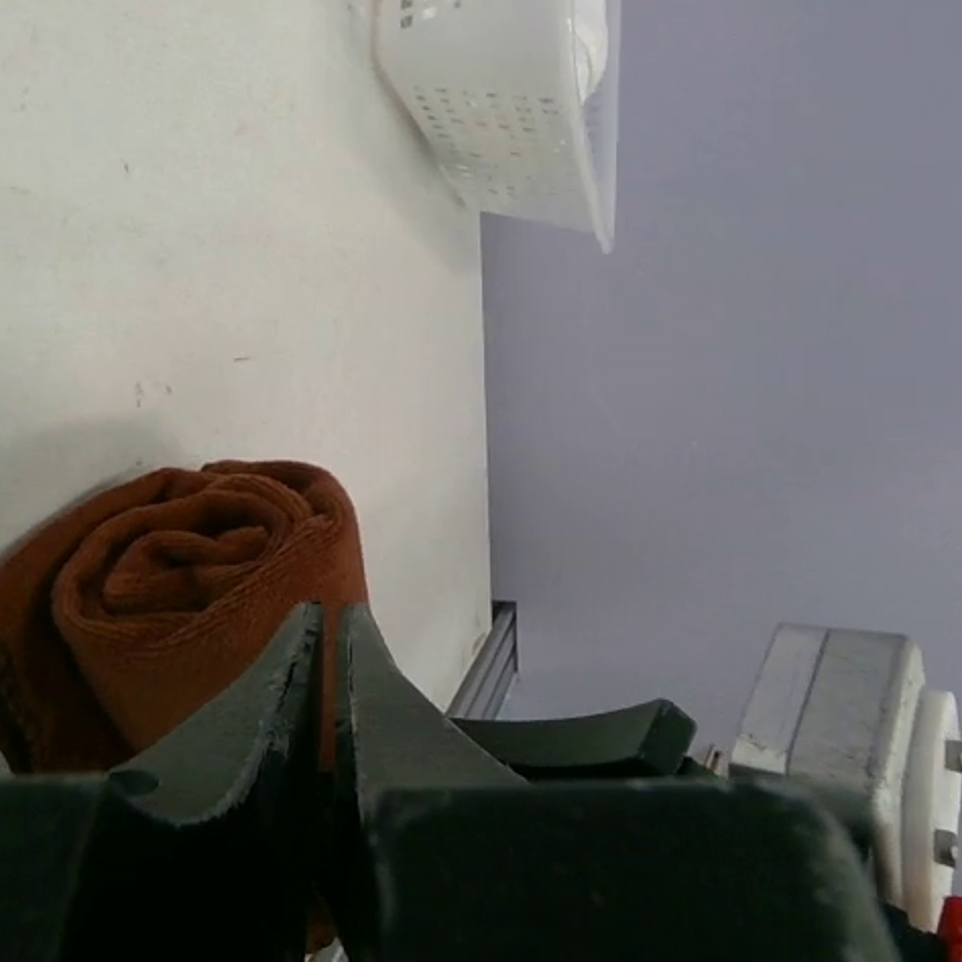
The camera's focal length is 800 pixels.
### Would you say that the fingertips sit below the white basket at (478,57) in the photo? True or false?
True

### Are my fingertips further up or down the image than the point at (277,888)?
Up

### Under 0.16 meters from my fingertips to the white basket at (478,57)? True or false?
False

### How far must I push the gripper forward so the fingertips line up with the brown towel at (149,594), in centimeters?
2.4 centimeters

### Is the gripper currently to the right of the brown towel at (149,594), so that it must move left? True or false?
True

